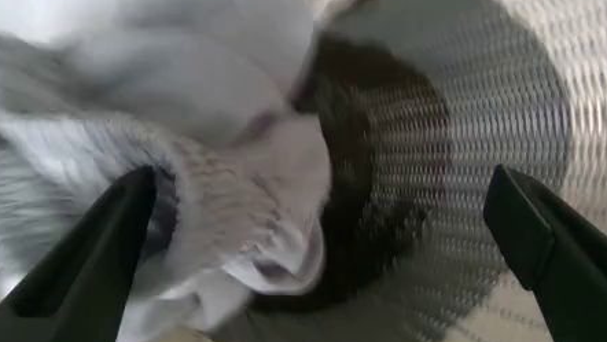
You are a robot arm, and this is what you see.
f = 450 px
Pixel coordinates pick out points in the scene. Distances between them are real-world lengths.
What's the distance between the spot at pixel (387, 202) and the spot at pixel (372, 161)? approx. 7.0 centimetres
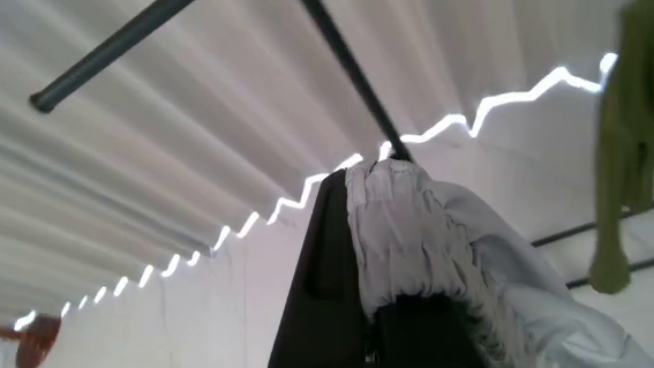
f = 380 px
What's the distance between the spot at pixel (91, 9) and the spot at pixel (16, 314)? approx. 192.9 centimetres
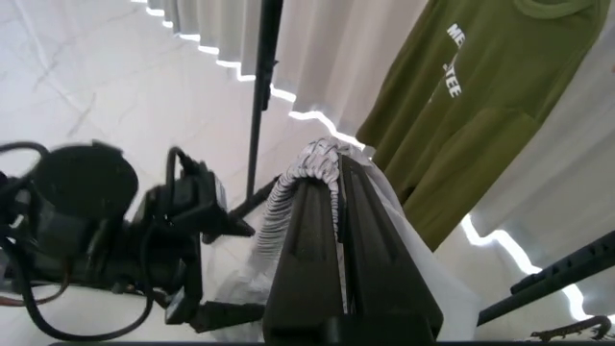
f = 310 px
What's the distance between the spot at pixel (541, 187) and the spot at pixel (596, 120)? approx. 25.5 centimetres
